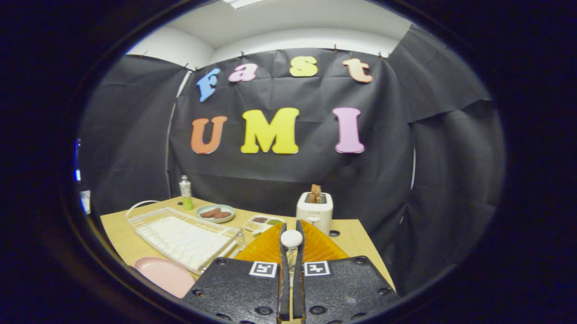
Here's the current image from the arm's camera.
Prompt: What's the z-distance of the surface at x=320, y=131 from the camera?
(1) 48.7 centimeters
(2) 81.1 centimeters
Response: 2

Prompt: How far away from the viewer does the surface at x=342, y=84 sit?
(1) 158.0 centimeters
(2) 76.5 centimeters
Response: 2

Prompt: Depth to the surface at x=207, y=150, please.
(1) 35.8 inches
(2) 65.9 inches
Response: 1

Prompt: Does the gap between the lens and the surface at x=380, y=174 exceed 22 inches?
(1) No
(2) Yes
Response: 2

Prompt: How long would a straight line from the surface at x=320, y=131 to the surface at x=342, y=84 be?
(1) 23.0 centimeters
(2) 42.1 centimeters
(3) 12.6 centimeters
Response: 2

